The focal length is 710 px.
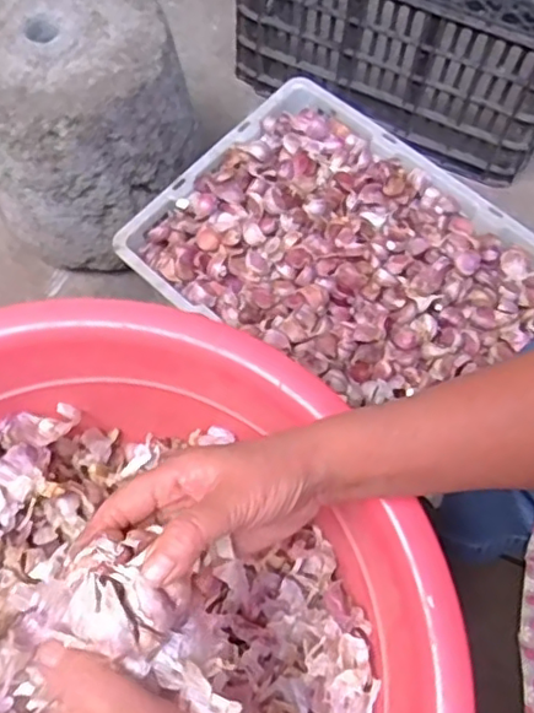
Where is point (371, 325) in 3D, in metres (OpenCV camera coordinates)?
(0.117, -0.035, 0.796)

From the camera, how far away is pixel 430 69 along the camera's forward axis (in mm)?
954

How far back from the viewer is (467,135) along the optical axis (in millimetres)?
1030

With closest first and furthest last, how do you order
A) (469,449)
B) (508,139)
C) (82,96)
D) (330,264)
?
(469,449), (82,96), (330,264), (508,139)

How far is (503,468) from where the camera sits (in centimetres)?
40.6

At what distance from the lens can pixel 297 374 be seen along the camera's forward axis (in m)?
0.501

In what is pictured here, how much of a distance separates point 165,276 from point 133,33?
274 millimetres

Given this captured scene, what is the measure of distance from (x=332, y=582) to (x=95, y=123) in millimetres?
533

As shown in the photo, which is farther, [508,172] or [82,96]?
[508,172]

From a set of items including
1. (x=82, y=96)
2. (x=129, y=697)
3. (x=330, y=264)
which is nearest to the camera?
(x=129, y=697)

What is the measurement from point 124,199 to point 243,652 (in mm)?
560

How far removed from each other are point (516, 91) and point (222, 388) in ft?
2.180

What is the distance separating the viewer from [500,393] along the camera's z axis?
1.322 ft

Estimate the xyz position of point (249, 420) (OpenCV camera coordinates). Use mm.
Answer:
(-13, 48, 542)

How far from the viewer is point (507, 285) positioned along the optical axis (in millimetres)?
854

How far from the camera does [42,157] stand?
78.0 cm

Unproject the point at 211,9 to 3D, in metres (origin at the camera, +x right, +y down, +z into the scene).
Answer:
(-0.097, -0.610, 1.221)

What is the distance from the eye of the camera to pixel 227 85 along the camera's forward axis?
1167 mm

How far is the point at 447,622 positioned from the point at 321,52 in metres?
0.843

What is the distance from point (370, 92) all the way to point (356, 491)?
783 millimetres

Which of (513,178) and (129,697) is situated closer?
(129,697)

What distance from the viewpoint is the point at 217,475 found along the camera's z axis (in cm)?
38.7
